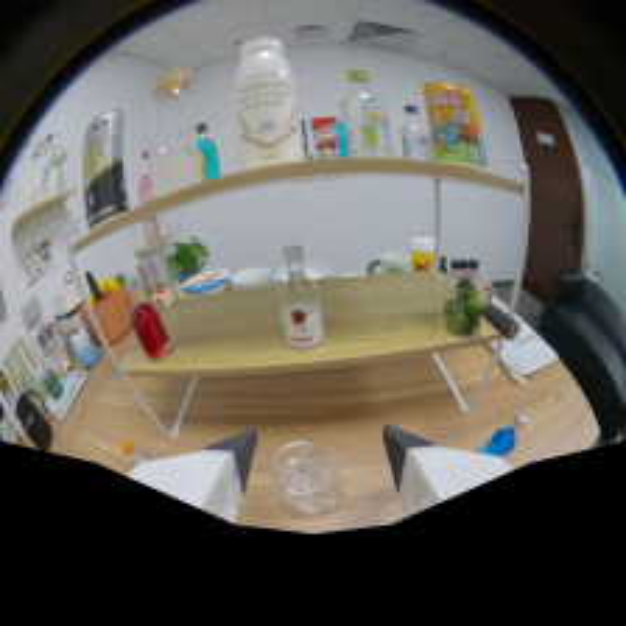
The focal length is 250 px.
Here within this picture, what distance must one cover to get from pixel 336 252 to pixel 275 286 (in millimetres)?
1751

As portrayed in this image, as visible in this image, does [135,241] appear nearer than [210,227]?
Yes

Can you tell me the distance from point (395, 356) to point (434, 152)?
20.4cm

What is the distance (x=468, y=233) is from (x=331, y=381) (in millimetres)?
2322

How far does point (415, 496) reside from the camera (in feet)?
0.231

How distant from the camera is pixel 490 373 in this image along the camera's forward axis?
24.8 centimetres

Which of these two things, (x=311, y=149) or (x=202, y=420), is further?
(x=311, y=149)

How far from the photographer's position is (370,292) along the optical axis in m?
0.342

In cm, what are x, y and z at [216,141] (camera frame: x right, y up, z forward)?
(-79.2, 142.8, 150.1)

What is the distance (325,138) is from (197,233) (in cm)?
135.2

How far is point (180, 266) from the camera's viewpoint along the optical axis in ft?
4.160

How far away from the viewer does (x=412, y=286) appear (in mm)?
344

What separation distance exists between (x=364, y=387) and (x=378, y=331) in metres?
0.174

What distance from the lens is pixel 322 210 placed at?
1.863m

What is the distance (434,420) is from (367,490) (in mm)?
149

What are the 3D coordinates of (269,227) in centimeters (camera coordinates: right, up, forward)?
(-36.1, 72.3, 192.0)

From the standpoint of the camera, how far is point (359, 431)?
31.9cm

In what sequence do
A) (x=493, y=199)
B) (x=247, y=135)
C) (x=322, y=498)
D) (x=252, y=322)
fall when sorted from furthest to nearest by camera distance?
(x=493, y=199) > (x=252, y=322) > (x=322, y=498) > (x=247, y=135)

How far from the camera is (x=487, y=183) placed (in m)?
0.142

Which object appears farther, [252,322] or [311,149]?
[311,149]

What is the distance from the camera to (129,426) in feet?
1.079

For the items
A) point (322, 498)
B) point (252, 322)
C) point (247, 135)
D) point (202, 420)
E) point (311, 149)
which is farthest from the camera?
point (311, 149)

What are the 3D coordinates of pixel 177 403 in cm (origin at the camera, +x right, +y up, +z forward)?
(-25.5, -16.8, 38.7)
